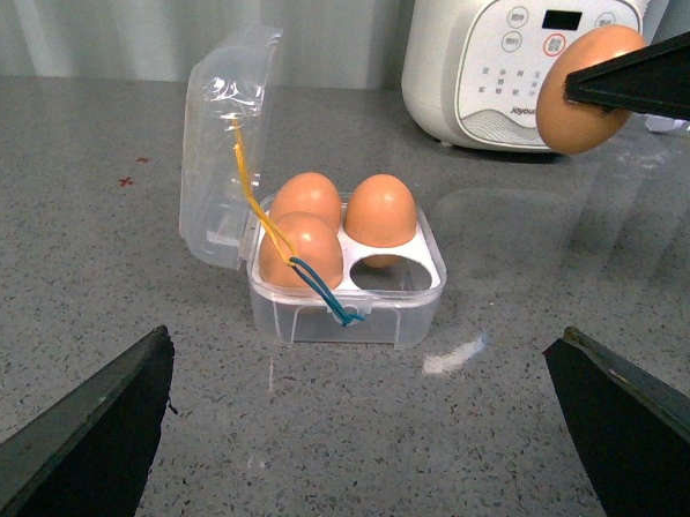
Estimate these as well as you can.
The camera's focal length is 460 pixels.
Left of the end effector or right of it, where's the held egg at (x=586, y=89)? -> right
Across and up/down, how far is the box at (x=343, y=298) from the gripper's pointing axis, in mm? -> 3 right, 60 down
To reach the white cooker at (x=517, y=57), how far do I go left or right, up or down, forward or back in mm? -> 164 right, 13 up, 351 forward
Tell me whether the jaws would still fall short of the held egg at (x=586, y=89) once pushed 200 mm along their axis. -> no
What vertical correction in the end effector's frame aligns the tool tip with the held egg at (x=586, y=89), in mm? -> 30 up
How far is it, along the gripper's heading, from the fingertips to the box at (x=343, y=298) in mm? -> 99
